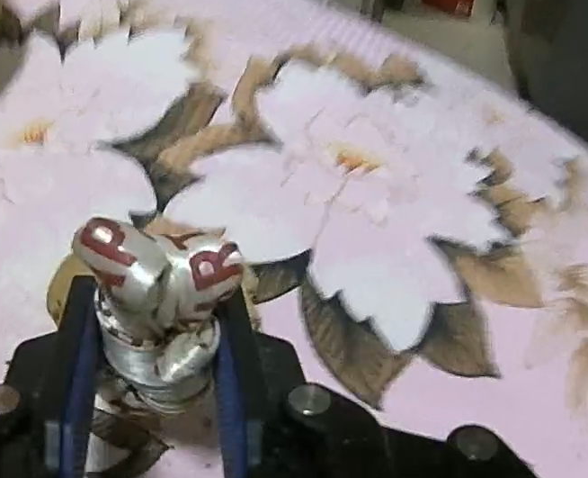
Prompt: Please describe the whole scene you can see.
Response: My dark gripper, with blue on the inner sides of its jaws, has a crumpled silver item with red letters between them. Below is a pale pink surface printed with large white and pink flowers and brownish leaves. Past its far edge, the background is blurry, with a bit of something red at the top.

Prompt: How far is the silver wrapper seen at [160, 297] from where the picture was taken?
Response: about 3.9 in

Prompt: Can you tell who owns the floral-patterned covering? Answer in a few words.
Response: No, I can't tell.

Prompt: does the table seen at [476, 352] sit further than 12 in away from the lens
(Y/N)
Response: N

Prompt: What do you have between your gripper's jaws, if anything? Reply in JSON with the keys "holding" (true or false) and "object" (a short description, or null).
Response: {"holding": true, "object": "crumpled silver item with red lettering"}

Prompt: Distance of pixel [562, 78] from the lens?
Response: about 37.3 in

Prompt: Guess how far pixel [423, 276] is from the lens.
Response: about 6.7 in

